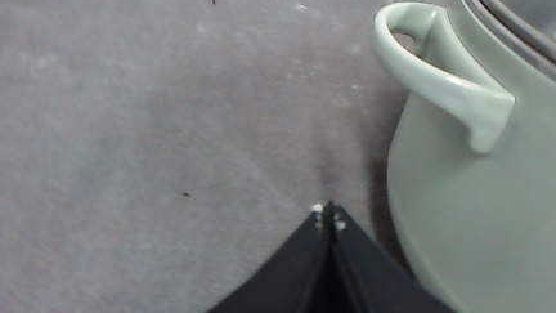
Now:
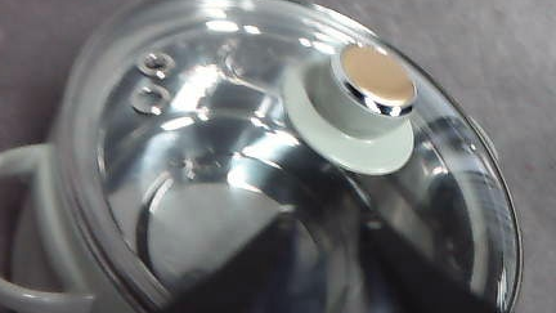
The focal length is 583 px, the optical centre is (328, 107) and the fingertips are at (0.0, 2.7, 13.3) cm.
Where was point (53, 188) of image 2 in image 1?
[457, 25]
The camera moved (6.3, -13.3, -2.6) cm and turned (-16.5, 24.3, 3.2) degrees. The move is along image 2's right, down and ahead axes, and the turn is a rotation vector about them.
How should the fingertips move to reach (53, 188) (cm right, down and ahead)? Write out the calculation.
Same point in image 1: (457, 25)
Lens distortion: small
Without the rotation = (457, 25) rotated by (16.5, -24.3, -3.2) degrees = (194, -162)
Disparity in y = -162 − 188 = -350 px
Pixels from centre = -162 − 107 = -269 px
Depth = (focal length × move down − pixels from centre × move ahead) ÷ disparity = (583 × (-13.3) − (-269) × (-2.6)) ÷ (-350) = (-7753.9 − 699.4) ÷ (-350) = -8453.3 ÷ (-350) = 24.2 cm
Right of the camera = (x − centre x) × depth ÷ focal length = (53 − 328) × 24.2 ÷ 583 = -11.4 cm
Down from the camera = (y − centre y) × depth ÷ focal length = (188 − 107) × 24.2 ÷ 583 = 3.4 cm
From the fingertips = (right, down, depth) − fingertips = (-11.4, 3.4, 24.2) − (0.0, 2.7, 13.3) = (-11.4, 0.7, 10.9) cm
Is that point where the fingertips would close? no
